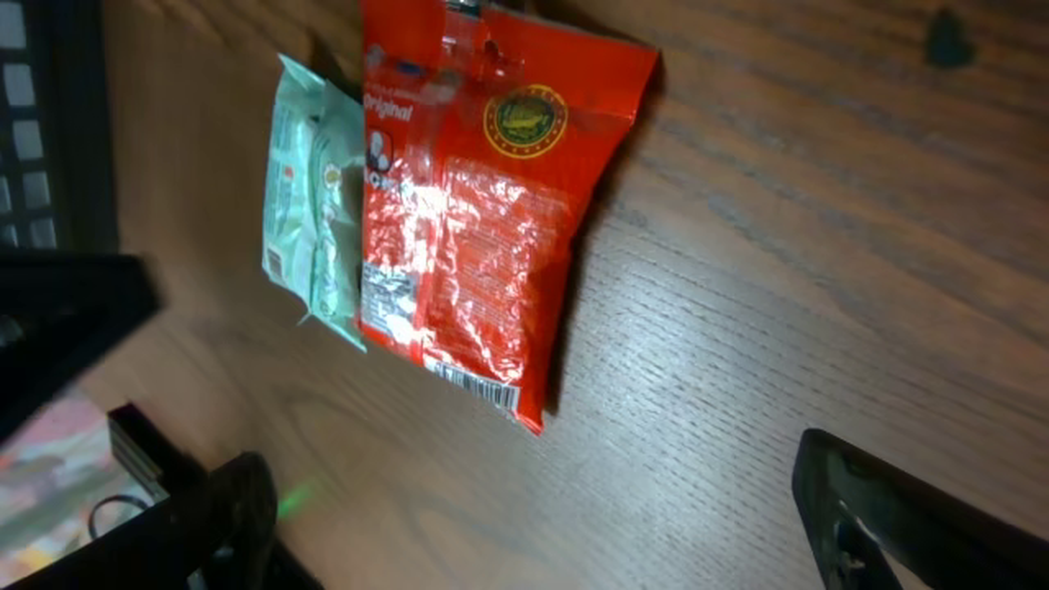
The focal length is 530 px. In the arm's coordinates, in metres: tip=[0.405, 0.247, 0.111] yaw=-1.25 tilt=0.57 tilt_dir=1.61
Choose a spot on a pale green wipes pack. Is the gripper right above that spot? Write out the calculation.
Pale green wipes pack: pixel (315, 172)
Where the gripper would land: (699, 309)
Error right in the picture ≈ -0.165 m
Error up in the picture ≈ 0.045 m
Picture right, in the arm's axes = (cos(yaw), sin(yaw)) = (cos(-1.25), sin(-1.25)) = (0.315, -0.949)
Picture up, in the arm's axes = (-sin(yaw), cos(yaw)) = (0.949, 0.315)
Move = error right · picture right + error up · picture up = -0.165 · (0.315, -0.949) + 0.045 · (0.949, 0.315) = (-0.009, 0.171) m
Target = tip + move = (0.405, 0.247) + (-0.009, 0.171) = (0.396, 0.418) m
Distance to move = √((-0.009)² + 0.171²) = 0.171 m
Lined up (within 0.02 m)? 0.171 ≥ 0.02, so no
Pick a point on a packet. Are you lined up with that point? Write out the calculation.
Packet: pixel (504, 92)
Where the gripper would land: (699, 309)
Error right in the picture ≈ -0.067 m
Error up in the picture ≈ 0.076 m
Picture right, in the arm's axes = (cos(yaw), sin(yaw)) = (cos(-1.25), sin(-1.25)) = (0.315, -0.949)
Picture up, in the arm's axes = (-sin(yaw), cos(yaw)) = (0.949, 0.315)
Move = error right · picture right + error up · picture up = -0.067 · (0.315, -0.949) + 0.076 · (0.949, 0.315) = (0.051, 0.088) m
Target = tip + move = (0.405, 0.247) + (0.051, 0.088) = (0.456, 0.335) m
Distance to move = √(0.051² + 0.088²) = 0.102 m
Lined up (within 0.02 m)? 0.102 ≥ 0.02, so no
